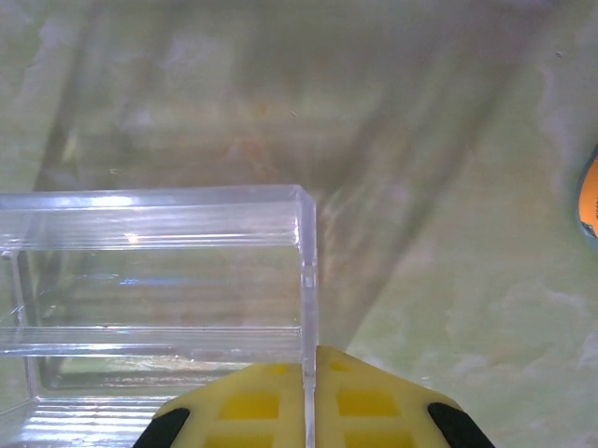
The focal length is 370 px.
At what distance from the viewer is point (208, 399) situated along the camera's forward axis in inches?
2.61

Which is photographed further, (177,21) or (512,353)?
(512,353)

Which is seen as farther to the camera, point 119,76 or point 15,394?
point 15,394

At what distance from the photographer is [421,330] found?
0.128m

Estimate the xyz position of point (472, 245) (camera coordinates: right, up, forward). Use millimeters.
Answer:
(58, -7, 122)

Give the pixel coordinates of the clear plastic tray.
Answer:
[149,280]

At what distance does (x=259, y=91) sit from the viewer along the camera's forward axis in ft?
0.373

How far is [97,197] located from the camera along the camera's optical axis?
0.391 ft

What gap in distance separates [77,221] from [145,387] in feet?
0.212

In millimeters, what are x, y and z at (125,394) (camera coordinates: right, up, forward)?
(-65, -63, 133)

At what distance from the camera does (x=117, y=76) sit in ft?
0.370

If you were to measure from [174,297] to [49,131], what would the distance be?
0.067 meters

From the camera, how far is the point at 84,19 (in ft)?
0.360

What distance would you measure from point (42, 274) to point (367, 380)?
11.6 centimetres

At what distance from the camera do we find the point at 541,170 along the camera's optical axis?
11.8 centimetres

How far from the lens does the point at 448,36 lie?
4.34 inches

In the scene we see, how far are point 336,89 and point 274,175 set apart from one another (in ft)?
0.109
